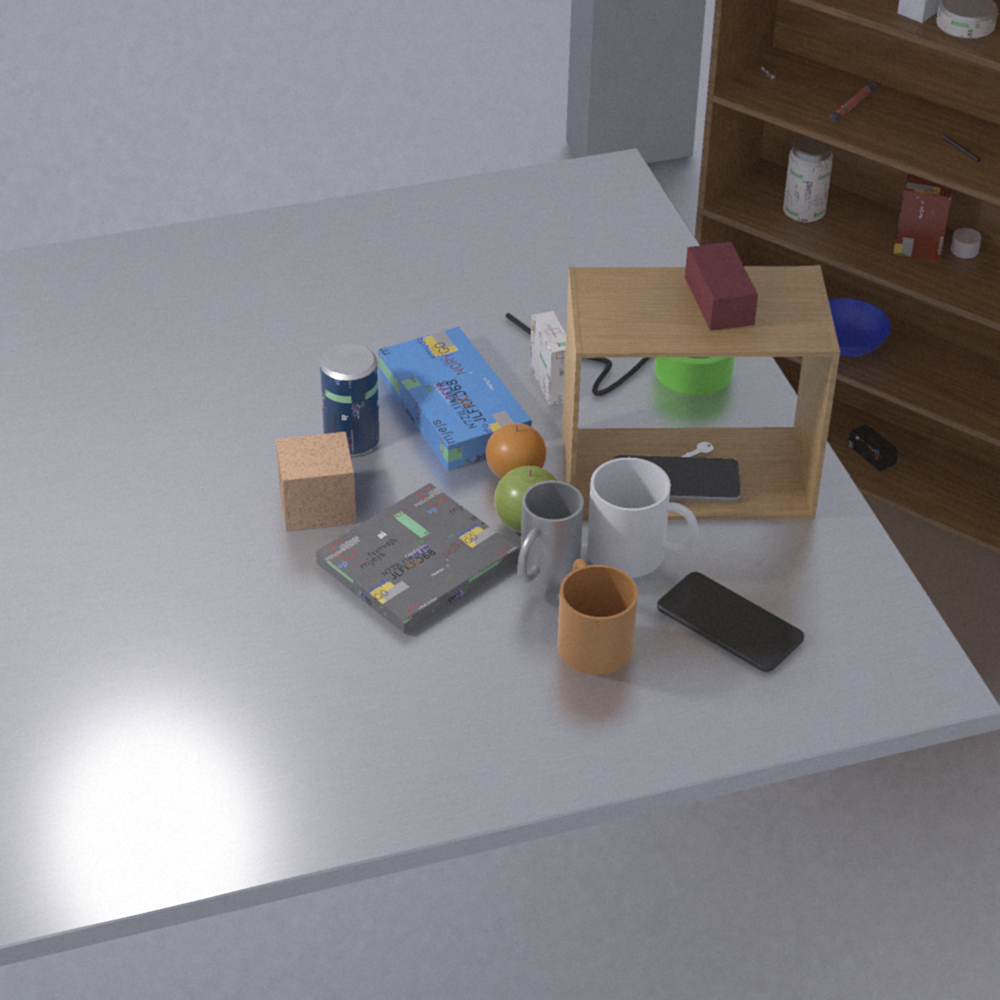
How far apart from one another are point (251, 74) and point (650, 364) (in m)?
2.299

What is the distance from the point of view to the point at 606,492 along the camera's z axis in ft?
7.987

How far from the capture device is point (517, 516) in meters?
2.426

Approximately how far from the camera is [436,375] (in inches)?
103.00

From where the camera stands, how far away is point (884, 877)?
3.132 m

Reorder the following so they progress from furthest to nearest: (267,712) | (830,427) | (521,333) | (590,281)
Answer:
(830,427), (521,333), (590,281), (267,712)

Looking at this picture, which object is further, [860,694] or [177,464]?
[177,464]

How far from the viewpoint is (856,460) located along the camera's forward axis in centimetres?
379.6

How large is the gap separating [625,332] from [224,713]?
23.19 inches

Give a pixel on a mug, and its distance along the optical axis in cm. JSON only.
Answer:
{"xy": [632, 517], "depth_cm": 235.6}

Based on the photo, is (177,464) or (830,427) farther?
(830,427)

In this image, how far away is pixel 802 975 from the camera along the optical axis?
3004 mm

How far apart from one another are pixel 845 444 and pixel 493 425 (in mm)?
1419

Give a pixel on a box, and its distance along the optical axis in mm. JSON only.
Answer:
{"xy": [449, 394], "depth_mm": 2590}

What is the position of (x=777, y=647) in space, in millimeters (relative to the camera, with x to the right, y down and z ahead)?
(296, 157, 2328)

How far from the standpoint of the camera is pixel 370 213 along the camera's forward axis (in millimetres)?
2936

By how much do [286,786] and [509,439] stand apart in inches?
20.52

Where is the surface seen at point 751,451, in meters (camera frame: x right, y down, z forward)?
(0.296, -0.057, 2.571)

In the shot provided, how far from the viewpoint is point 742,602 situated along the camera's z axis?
2.378 meters
